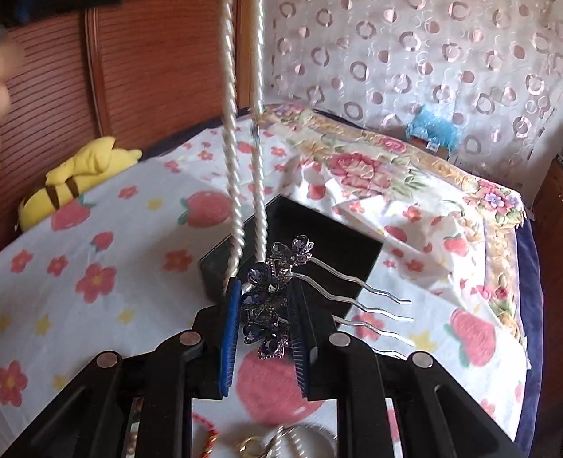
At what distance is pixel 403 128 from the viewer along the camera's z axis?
1765 millimetres

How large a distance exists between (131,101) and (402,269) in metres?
1.016

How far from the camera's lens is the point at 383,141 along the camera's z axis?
3.968ft

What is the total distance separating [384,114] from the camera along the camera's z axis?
1.779 m

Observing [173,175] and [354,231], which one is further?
[173,175]

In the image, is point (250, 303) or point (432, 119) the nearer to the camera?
point (250, 303)

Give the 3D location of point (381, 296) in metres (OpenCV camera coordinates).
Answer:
(0.111, 0.074, 0.282)

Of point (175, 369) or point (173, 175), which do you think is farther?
point (173, 175)

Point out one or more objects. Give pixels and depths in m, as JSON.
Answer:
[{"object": "black box", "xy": [337, 244], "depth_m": 0.287}, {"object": "hairpin", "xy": [272, 298], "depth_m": 0.126}, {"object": "bed", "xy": [124, 258], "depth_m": 0.289}]

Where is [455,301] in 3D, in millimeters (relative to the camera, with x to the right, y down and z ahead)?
(326, 136, 421)

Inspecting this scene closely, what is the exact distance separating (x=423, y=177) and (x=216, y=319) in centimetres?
115.9

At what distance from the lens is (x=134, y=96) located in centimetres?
79.1

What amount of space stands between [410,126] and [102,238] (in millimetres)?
1936

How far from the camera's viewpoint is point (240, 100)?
131.6 cm

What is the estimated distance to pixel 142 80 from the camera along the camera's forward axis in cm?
78.3

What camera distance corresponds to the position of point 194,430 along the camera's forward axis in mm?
168

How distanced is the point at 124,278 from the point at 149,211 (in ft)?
0.387

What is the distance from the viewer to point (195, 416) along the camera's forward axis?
177 mm
